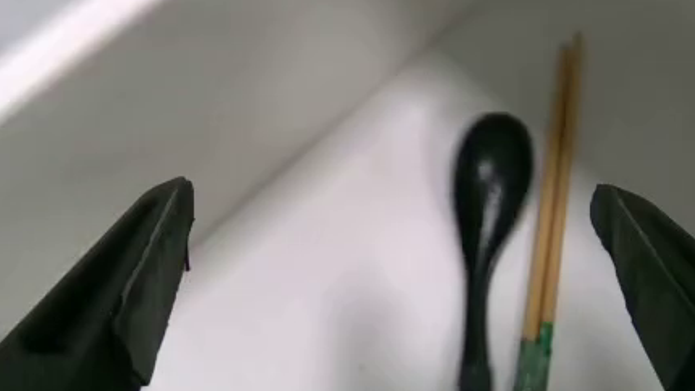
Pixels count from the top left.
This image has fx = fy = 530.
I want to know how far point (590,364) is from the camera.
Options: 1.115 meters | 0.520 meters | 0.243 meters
0.243 meters
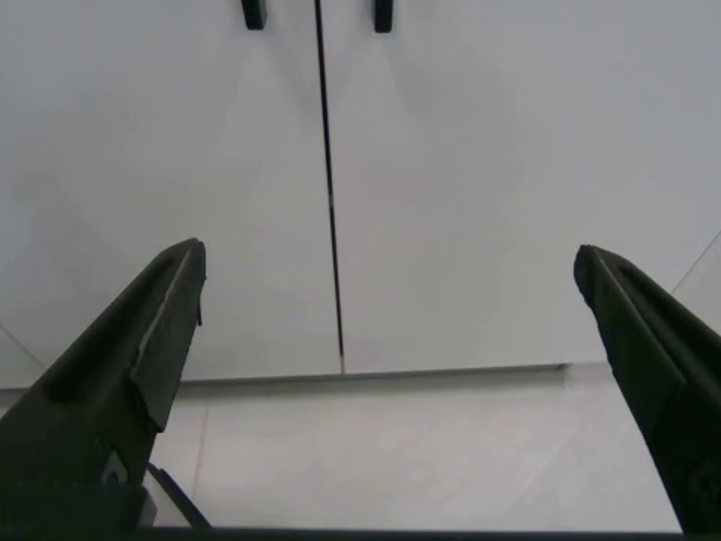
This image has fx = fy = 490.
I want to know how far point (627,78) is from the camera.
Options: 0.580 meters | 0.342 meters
0.342 meters
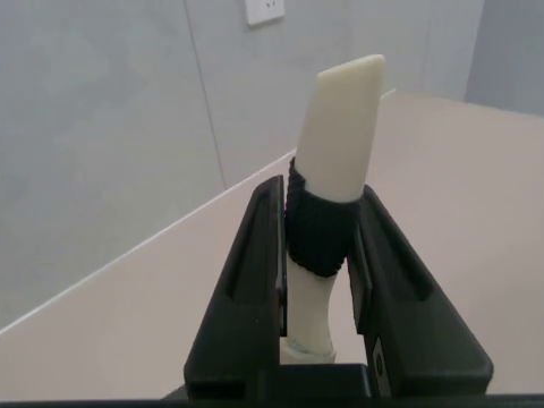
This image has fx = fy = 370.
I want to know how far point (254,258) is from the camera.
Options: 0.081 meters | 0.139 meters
0.081 meters
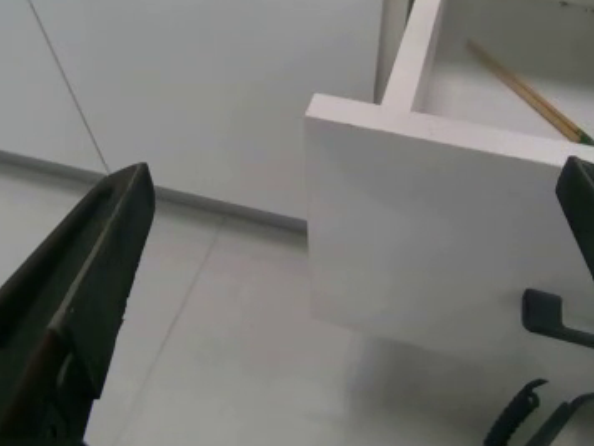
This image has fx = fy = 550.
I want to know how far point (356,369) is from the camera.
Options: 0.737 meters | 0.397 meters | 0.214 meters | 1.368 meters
0.737 meters
